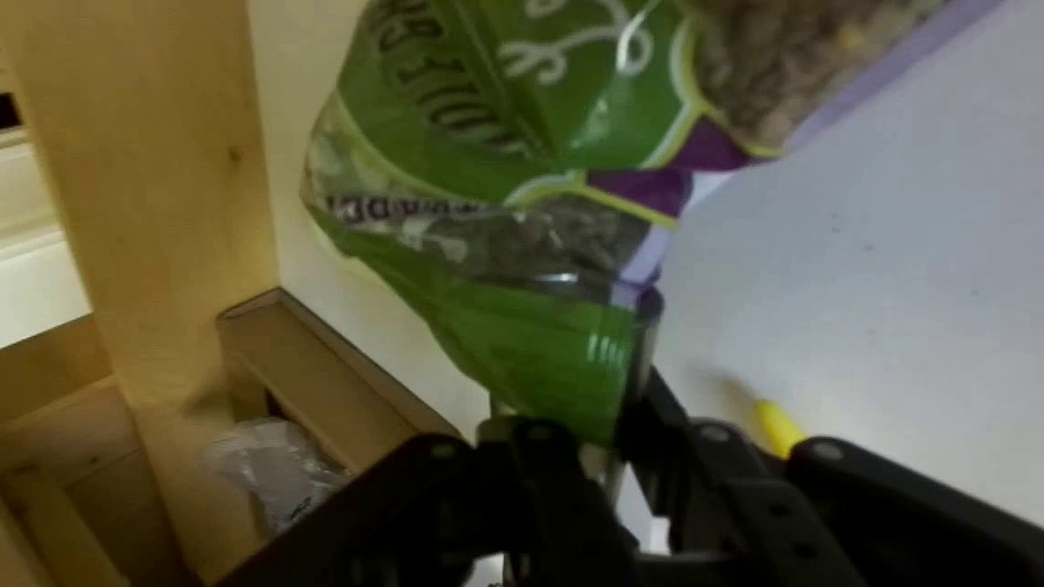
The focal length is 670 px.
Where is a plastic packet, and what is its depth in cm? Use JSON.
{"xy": [266, 459], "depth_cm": 32.8}
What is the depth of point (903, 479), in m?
0.111
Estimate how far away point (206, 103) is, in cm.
30.5
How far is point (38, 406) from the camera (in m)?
0.340
